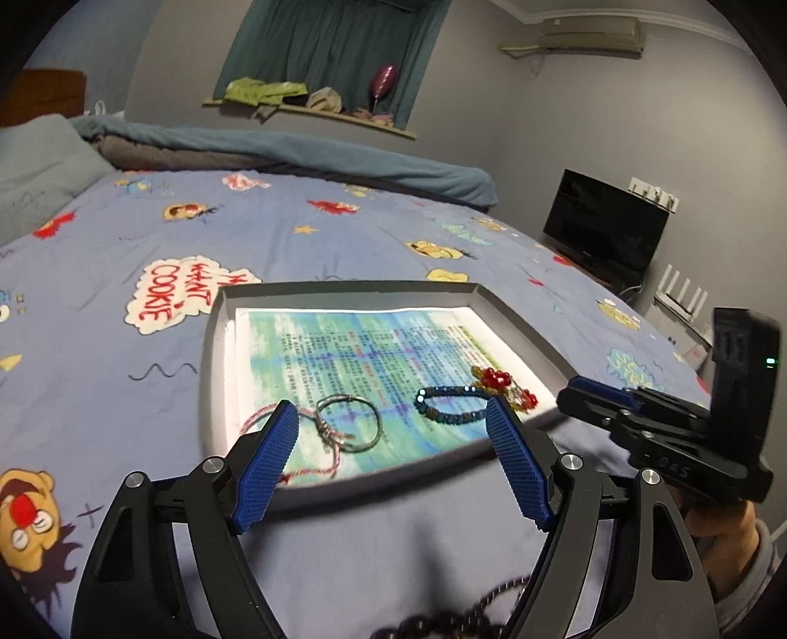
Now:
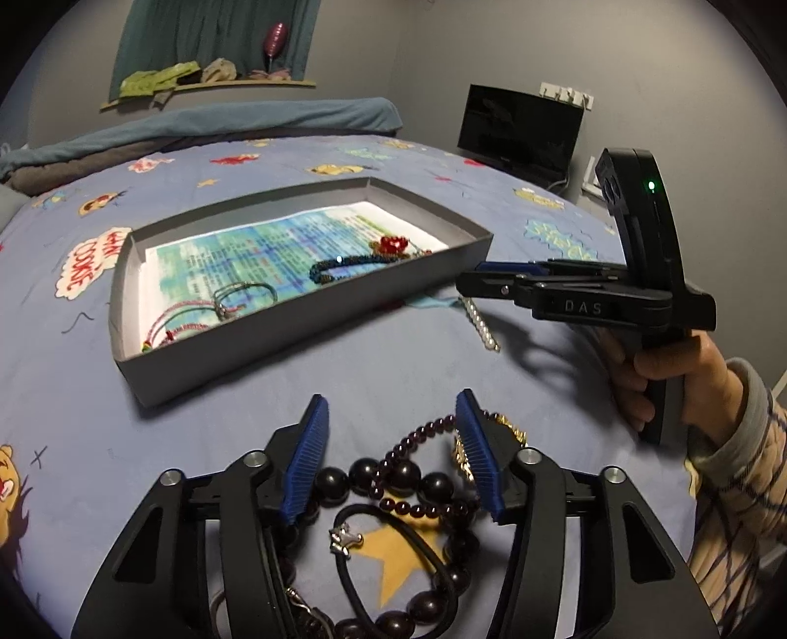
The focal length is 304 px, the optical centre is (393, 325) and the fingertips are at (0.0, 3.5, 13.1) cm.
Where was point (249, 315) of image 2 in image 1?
[365, 470]
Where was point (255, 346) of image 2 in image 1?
[365, 492]
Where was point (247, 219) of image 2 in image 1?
[351, 304]
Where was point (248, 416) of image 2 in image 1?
[346, 558]
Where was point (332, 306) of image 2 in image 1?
[445, 463]
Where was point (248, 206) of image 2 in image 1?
[354, 292]
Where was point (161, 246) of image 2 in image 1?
[253, 310]
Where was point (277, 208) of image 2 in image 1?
[383, 300]
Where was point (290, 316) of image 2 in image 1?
[403, 473]
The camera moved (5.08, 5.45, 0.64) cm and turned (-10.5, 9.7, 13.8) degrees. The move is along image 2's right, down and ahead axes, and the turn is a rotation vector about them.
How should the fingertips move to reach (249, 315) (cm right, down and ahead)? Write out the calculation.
Same point in image 1: (365, 470)
Lens distortion: too large to triangulate
Depth by eye ~ 13.5 cm
Right of the camera ~ -7.0 cm
Down from the camera ~ -0.5 cm
Offset = (right, down, depth) - fingertips = (-7.0, -0.5, 13.5) - (0.0, 3.5, 13.1) = (-7.0, -4.0, 0.4) cm
Between the fingers? no
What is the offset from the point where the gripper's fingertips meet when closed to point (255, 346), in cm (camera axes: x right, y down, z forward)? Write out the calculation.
Same point in image 1: (365, 492)
Lens distortion: too large to triangulate
Depth by eye ~ 14.8 cm
Right of the camera ~ -7.3 cm
Down from the camera ~ 1.1 cm
Offset = (right, down, depth) - fingertips = (-7.3, 1.1, 14.8) - (0.0, 3.5, 13.1) = (-7.3, -2.4, 1.7) cm
Between the fingers? no
